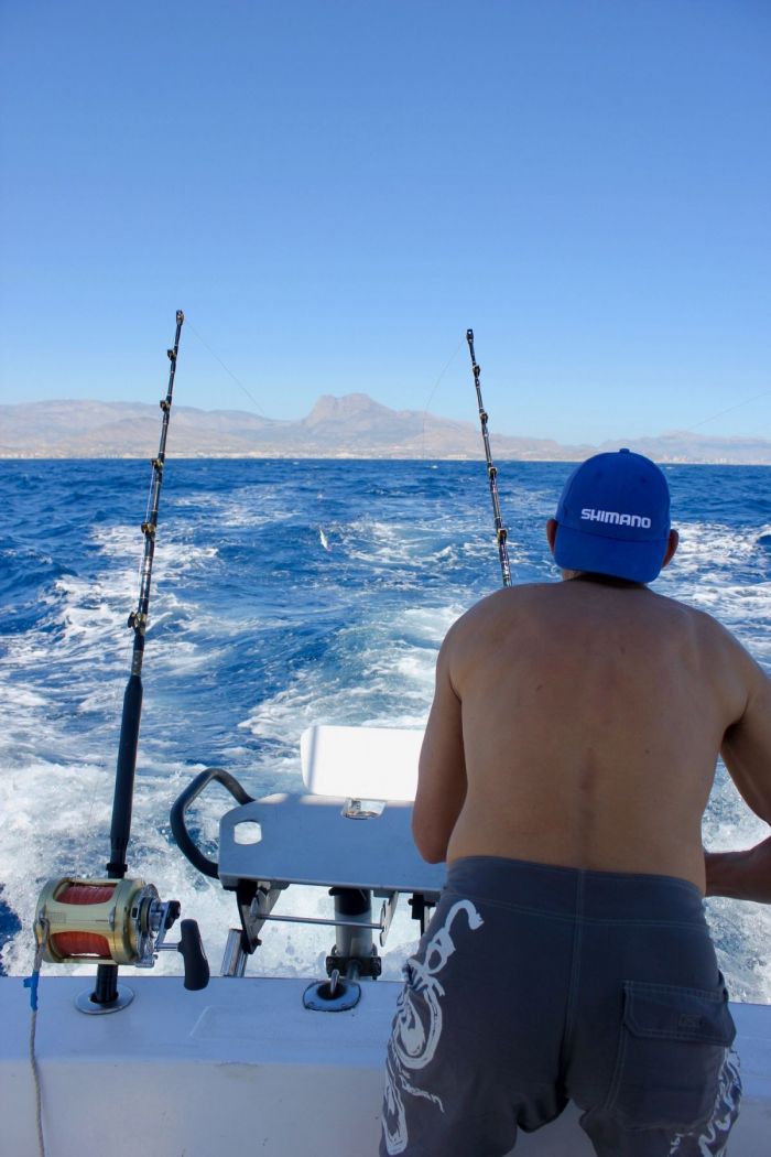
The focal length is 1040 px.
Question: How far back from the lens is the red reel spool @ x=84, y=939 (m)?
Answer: 1.70

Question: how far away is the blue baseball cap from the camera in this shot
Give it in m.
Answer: 1.61

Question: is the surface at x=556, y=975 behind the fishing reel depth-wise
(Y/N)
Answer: N

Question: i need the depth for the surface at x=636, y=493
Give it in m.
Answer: 1.62

